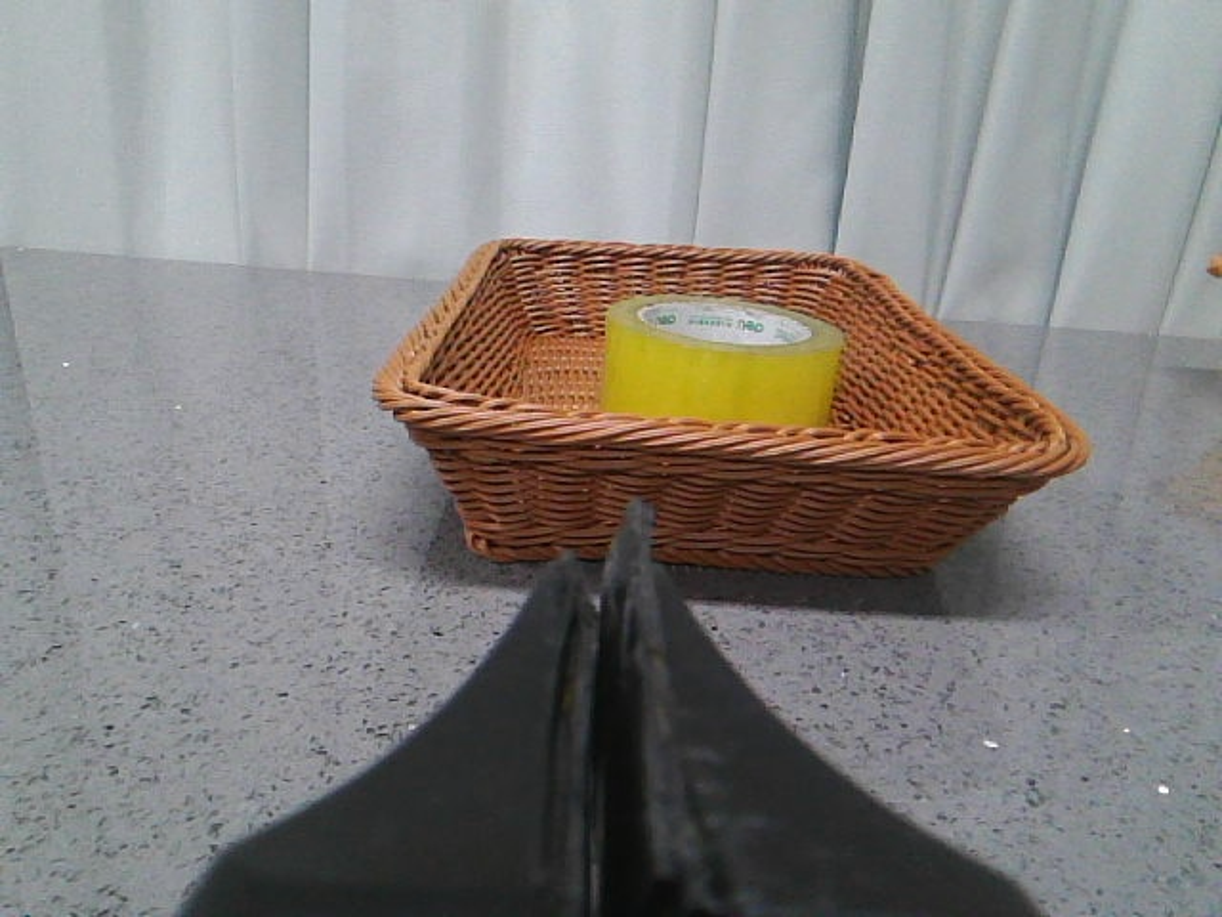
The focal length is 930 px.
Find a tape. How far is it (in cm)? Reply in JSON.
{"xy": [724, 356], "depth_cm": 39.0}
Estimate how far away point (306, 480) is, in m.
0.394
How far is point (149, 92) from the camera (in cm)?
73.2
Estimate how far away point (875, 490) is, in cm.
30.3
